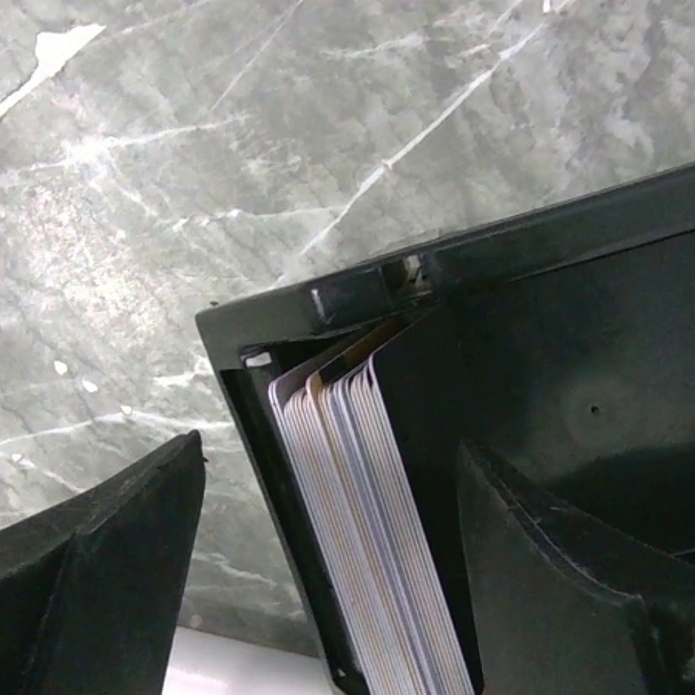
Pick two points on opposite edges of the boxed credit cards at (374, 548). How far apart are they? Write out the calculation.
True size ≈ 2.3 cm
Edge pixels: (326, 563), (423, 534)
Size in pixels = sqrt((423 - 326)^2 + (563 - 534)^2) = 101 px
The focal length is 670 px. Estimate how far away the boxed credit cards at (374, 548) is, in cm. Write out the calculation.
Depth = focal length * true size / size in pixels = 670 * 2.3 / 101 = 15.3 cm
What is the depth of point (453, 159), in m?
0.178
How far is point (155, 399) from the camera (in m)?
0.205
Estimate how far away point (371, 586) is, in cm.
14.7
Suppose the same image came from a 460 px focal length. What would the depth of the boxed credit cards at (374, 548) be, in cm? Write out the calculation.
Depth = focal length * true size / size in pixels = 460 * 2.3 / 101 = 10.5 cm
